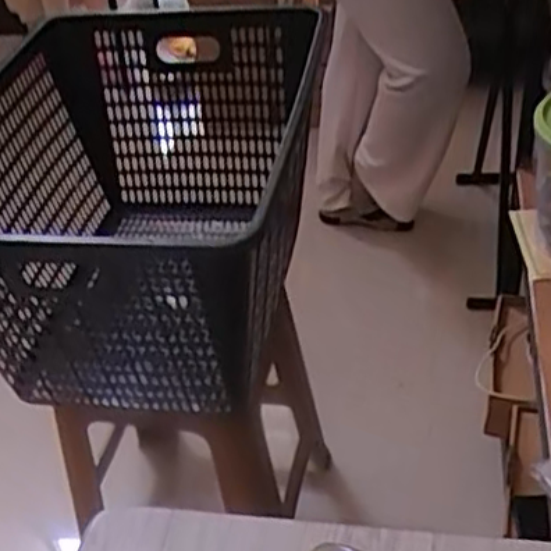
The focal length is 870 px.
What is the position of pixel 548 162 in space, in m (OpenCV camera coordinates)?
(0.391, -0.161, 1.270)

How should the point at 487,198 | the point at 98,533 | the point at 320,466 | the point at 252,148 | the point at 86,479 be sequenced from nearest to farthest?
the point at 98,533
the point at 86,479
the point at 252,148
the point at 320,466
the point at 487,198

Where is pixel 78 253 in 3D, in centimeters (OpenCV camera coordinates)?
(-20.1, -2.1, 88.6)

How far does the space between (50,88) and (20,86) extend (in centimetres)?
5.0

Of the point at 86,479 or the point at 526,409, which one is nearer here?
the point at 86,479

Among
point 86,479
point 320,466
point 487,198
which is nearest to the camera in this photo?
point 86,479

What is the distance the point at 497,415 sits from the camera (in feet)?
4.924

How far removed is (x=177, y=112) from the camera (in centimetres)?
139.1

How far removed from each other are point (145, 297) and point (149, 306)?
17mm

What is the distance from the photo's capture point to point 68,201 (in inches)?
56.69

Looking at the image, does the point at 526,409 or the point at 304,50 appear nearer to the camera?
the point at 304,50

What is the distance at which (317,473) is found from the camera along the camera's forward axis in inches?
63.87

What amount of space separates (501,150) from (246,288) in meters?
1.487

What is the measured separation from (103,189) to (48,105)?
0.546ft

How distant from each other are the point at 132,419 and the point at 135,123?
1.613 ft

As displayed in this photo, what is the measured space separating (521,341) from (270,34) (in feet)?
2.333

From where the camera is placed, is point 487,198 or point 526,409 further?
point 487,198

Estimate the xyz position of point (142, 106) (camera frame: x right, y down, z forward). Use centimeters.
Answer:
(-20.9, -26.3, 138.8)

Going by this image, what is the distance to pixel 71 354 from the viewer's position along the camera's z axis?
1.013 metres

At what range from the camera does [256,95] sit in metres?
1.359

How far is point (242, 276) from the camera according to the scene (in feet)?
3.039

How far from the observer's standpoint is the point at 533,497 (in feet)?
4.260

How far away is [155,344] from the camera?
0.982 metres
